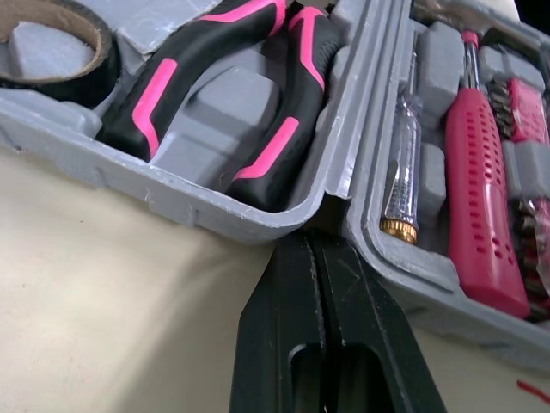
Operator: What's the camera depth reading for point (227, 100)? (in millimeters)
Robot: 104 millimeters
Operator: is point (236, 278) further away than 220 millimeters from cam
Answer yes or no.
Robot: no
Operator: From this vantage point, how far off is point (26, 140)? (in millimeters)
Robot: 78 millimeters
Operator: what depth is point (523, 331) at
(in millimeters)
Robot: 83 millimeters
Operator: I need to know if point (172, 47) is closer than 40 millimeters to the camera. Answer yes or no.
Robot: no
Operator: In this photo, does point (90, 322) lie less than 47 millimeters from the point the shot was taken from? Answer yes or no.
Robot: no
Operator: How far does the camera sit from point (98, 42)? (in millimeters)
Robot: 96 millimeters
